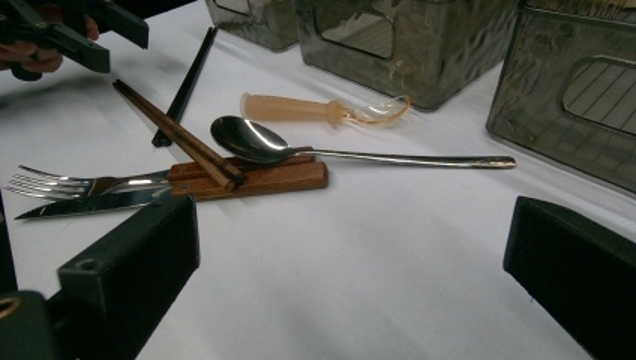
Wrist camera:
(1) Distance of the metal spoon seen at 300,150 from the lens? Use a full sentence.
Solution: From the look of it, the metal spoon seen at 300,150 is 0.209 meters from the camera.
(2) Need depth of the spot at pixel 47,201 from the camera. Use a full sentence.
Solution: The depth at the spot at pixel 47,201 is 0.224 meters.
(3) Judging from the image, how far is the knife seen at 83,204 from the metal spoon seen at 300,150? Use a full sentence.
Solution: As the crow flies, the knife seen at 83,204 to the metal spoon seen at 300,150 is 0.146 meters.
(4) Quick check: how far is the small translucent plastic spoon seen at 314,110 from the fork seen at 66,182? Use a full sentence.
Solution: distance from the small translucent plastic spoon seen at 314,110 to the fork seen at 66,182 is roughly 0.184 meters
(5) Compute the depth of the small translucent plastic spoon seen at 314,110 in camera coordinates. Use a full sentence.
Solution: From the lens, the small translucent plastic spoon seen at 314,110 is about 0.241 meters away.
